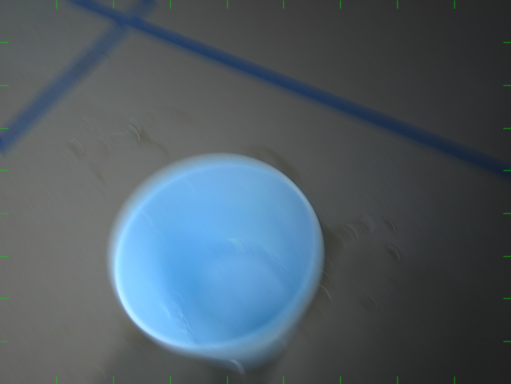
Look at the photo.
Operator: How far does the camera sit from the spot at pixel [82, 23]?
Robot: roughly 35.9 centimetres
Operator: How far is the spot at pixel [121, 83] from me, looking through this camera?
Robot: roughly 32.4 centimetres
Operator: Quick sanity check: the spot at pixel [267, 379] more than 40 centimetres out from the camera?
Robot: no
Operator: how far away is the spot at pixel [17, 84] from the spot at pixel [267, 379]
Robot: roughly 27.5 centimetres
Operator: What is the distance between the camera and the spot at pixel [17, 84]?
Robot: roughly 33.2 centimetres
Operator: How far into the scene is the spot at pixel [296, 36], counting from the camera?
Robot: roughly 33.3 centimetres
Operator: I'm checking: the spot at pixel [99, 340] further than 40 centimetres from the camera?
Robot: no
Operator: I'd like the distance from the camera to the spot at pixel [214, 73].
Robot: roughly 32.1 centimetres
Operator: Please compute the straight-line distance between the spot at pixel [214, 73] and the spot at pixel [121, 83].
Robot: roughly 6.8 centimetres
